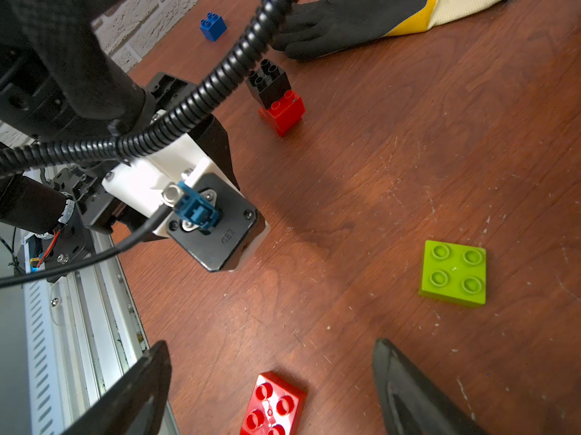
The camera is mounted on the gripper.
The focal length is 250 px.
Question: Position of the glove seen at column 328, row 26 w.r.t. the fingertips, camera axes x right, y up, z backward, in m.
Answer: (0.061, 0.248, -0.181)

